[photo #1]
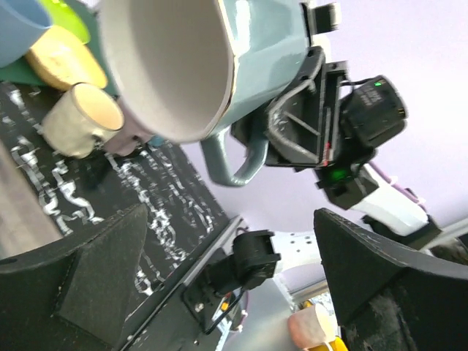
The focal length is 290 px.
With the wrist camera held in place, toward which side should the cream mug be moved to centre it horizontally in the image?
right

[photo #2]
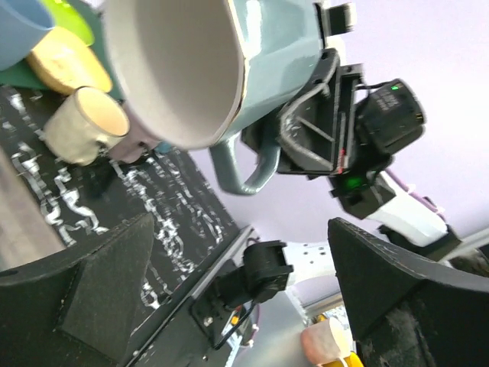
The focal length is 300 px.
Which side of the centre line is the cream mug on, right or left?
left

